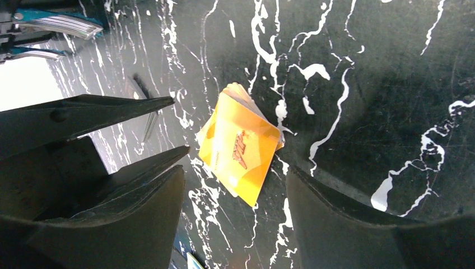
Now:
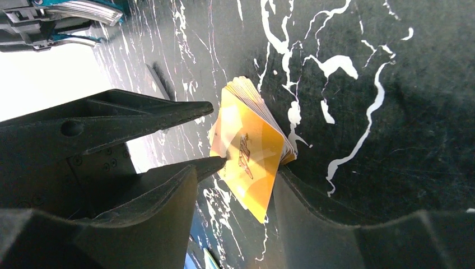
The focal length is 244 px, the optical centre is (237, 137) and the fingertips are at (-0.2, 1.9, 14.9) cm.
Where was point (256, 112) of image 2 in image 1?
[253, 112]
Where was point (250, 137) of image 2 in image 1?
[246, 133]
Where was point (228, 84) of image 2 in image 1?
[225, 90]
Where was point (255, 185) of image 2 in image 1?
[249, 173]
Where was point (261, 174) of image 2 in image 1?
[256, 163]
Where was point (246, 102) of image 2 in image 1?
[242, 103]
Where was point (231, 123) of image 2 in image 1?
[226, 123]
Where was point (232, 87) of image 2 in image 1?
[229, 92]
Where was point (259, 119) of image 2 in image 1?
[256, 117]
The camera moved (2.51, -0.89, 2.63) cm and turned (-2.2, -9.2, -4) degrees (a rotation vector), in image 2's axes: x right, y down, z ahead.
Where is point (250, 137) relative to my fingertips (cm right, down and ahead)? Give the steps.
Same point in image 1: (246, 133)
Lens distortion: small
Without the rotation = (246, 133) rotated by (2.2, 9.2, 4) degrees = (286, 125)
Shift in x = 286 - 250 = 36 px
Pixels from centre = 286 - 237 = 49 px
Depth = (focal length * move right - pixels from centre * move ahead) / shift = (244 * 2.51 - 49 * 2.63) / 36 = (612.44 - 128.87) / 36 = 483.57 / 36 = 13.4 cm
Right of the camera = (x - centre x) * depth / focal length = (250 - 237) * 13.4 / 244 = 0.7 cm
Down from the camera = (y - centre y) * depth / focal length = (137 - 137) * 13.4 / 244 = 0.0 cm
From the fingertips = (right, down, depth) - fingertips = (0.7, 0.0, 13.4) - (-0.2, 1.9, 14.9) = (0.9, -1.9, -1.5) cm
Between the fingers? no
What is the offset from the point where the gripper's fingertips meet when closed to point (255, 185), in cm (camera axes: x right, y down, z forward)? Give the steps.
Same point in image 1: (249, 173)
Lens distortion: small
Without the rotation = (249, 173) rotated by (2.2, 9.2, 4) degrees = (286, 166)
Shift in x = 286 - 255 = 31 px
Pixels from centre = 286 - 237 = 49 px
Depth = (focal length * move right - pixels from centre * move ahead) / shift = (244 * 2.51 - 49 * 2.63) / 31 = (612.44 - 128.87) / 31 = 483.57 / 31 = 15.6 cm
Right of the camera = (x - centre x) * depth / focal length = (255 - 237) * 15.6 / 244 = 1.2 cm
Down from the camera = (y - centre y) * depth / focal length = (185 - 137) * 15.6 / 244 = 3.1 cm
From the fingertips = (right, down, depth) - fingertips = (1.2, 3.1, 15.6) - (-0.2, 1.9, 14.9) = (1.4, 1.2, 0.7) cm
Between the fingers? maybe
